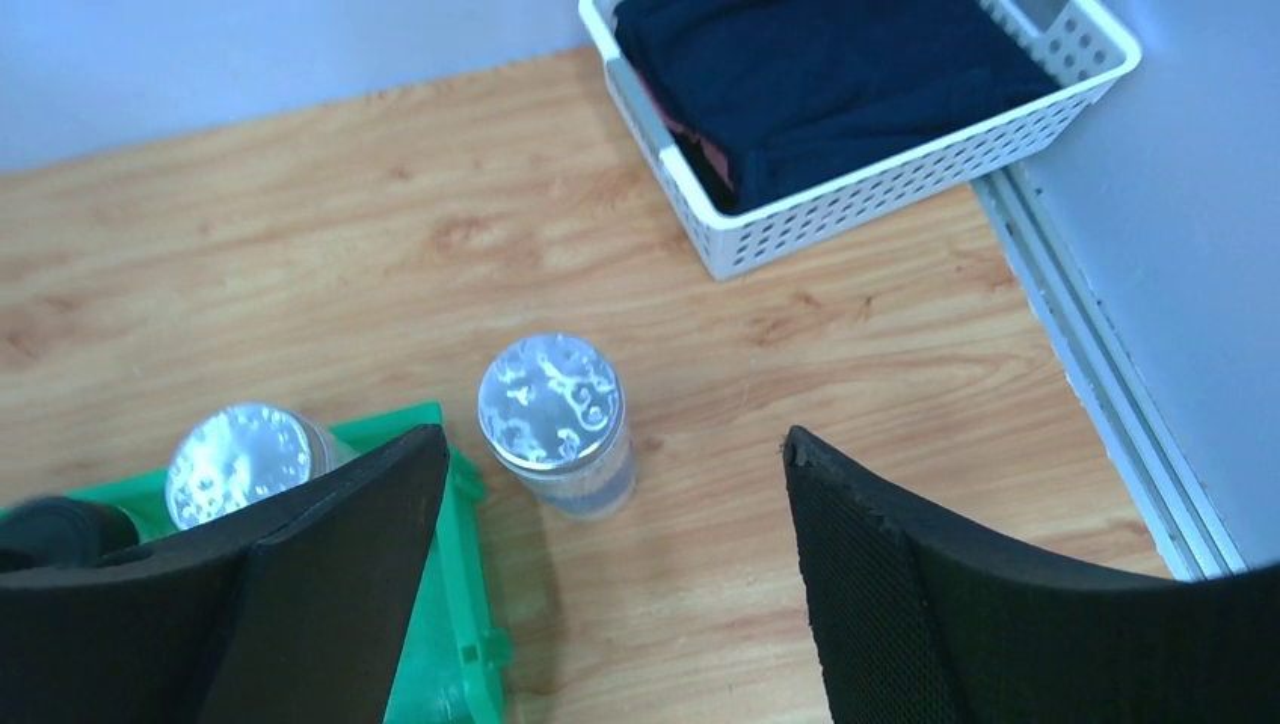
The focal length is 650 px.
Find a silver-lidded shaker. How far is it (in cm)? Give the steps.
Pixel: (553, 400)
Edge pixels: (486, 439), (625, 418)
Size in pixels = sqrt((625 - 486)^2 + (439 - 418)^2) = 141 px
Physical size: about 5.4 cm
Distance = focal length * physical size / size in pixels = 650 * 5.4 / 141 = 24.9 cm
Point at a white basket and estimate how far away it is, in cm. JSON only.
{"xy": [1086, 52], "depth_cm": 41.1}
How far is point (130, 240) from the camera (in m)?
0.475
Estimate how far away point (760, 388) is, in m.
0.411
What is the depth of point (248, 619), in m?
0.078
